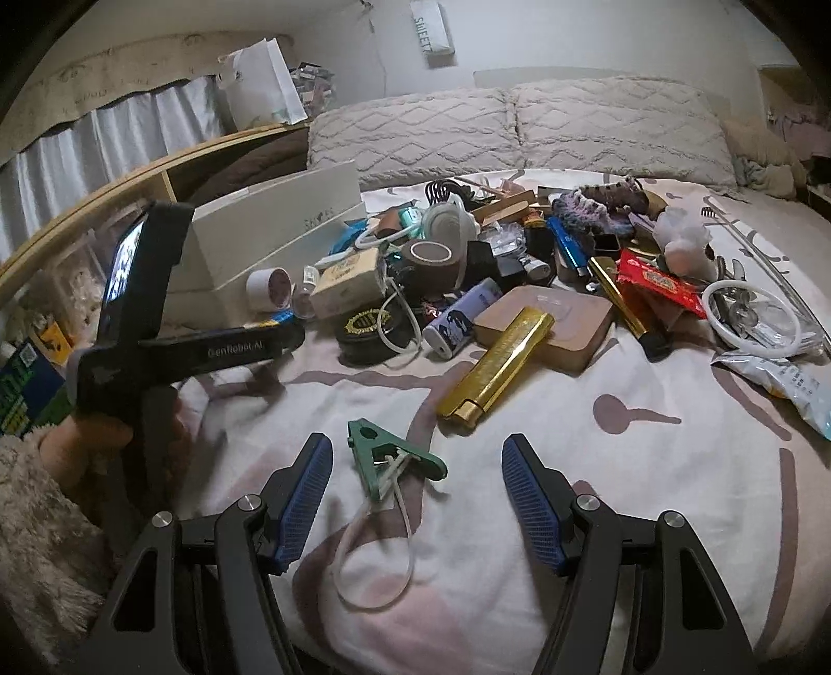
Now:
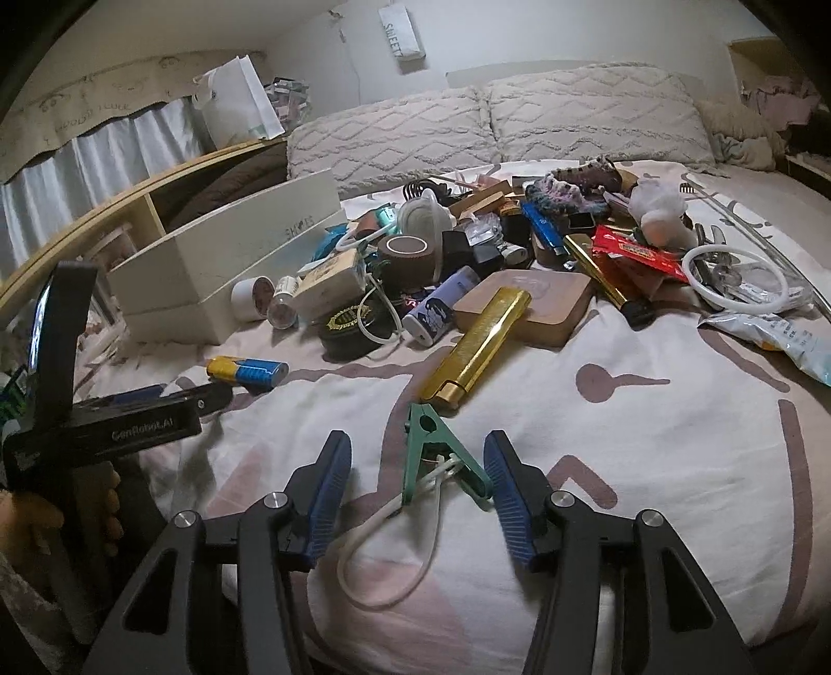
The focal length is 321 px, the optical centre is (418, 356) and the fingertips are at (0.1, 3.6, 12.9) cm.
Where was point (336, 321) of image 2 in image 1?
[354, 324]
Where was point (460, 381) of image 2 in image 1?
[479, 401]
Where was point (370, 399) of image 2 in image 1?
[387, 409]
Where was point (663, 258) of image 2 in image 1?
[684, 291]
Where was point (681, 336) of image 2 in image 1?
[695, 372]
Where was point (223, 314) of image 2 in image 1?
[237, 303]
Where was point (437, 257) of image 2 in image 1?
[460, 267]
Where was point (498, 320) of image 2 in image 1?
[521, 341]
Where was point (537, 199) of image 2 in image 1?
[563, 215]
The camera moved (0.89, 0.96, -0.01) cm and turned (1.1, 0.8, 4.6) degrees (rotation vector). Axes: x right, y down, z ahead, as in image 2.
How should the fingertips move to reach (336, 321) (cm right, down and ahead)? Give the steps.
In image 1: (354, 324)
Lens distortion: too large to triangulate
Estimated depth ≈ 20.8 cm
Right of the camera ≈ -5.5 cm
Down from the camera ≈ -2.4 cm
From the fingertips = (right, down, depth) − fingertips = (-5.5, -2.4, 20.8) − (0.1, 3.6, 12.9) = (-5.6, -6.0, 7.9) cm
Between the fingers? no
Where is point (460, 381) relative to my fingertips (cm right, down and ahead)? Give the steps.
In image 1: (479, 401)
Lens distortion: small
Without the rotation = (479, 401) rotated by (-1.1, -0.8, -4.6) degrees = (478, 402)
Shift in y = 402 − 381 = 21 px
Pixels from centre = 402 − 356 = 46 px
Depth = (focal length × move down − pixels from centre × move ahead) ÷ shift = (321 × 0.96 − 46 × (-0.01)) ÷ 21 = (308.16 − (-0.46)) ÷ 21 = 308.62 ÷ 21 = 14.7 cm
Right of the camera = (x − centre x) × depth ÷ focal length = (460 − 418) × 14.7 ÷ 321 = 1.9 cm
Down from the camera = (y − centre y) × depth ÷ focal length = (381 − 356) × 14.7 ÷ 321 = 1.1 cm
From the fingertips = (right, down, depth) − fingertips = (1.9, 1.1, 14.7) − (0.1, 3.6, 12.9) = (1.8, -2.5, 1.8) cm
Between the fingers? no
